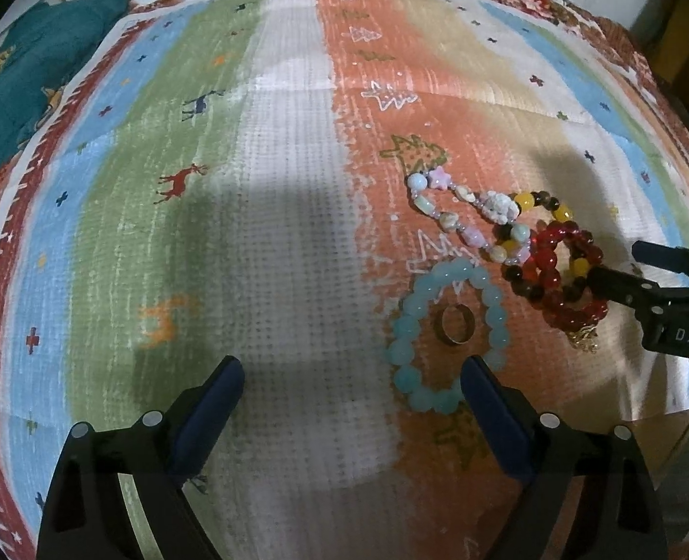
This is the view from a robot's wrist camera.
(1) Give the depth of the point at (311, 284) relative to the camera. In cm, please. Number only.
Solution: 13.3
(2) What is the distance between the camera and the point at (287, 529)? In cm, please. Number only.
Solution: 9.1
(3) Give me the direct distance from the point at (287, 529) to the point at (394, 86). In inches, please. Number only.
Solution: 11.2
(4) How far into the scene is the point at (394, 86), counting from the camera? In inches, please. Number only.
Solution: 7.5
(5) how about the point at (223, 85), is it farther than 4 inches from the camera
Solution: yes
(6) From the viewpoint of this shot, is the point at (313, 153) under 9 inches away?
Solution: yes
